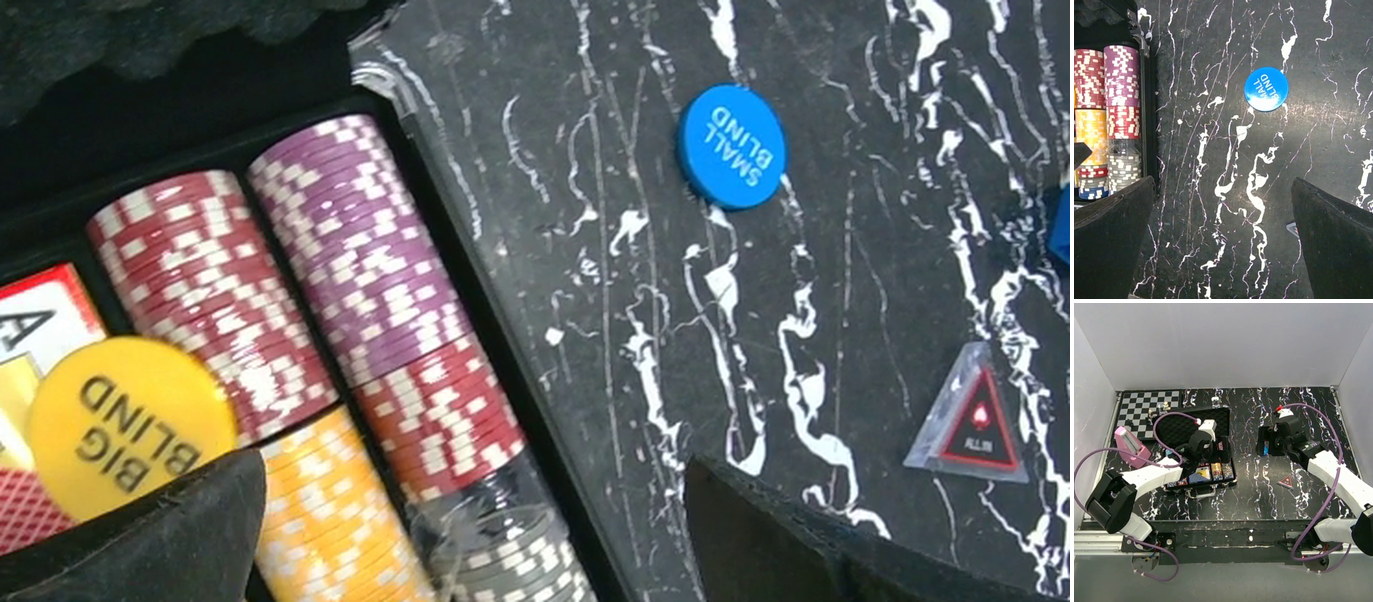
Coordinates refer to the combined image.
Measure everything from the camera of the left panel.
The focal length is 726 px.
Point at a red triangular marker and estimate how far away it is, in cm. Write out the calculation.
Position in the image: (973, 419)
Edges: (967, 475), (986, 343)
Span in pixels = √((986 − 967)² + (475 − 343)²) = 133 px
Physical span ≈ 6.3 cm
Distance = focal length × physical span ÷ span in pixels = 726 × 6.3 ÷ 133 = 34.4 cm
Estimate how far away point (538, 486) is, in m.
0.212
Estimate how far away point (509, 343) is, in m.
0.220
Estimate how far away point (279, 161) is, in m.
0.190
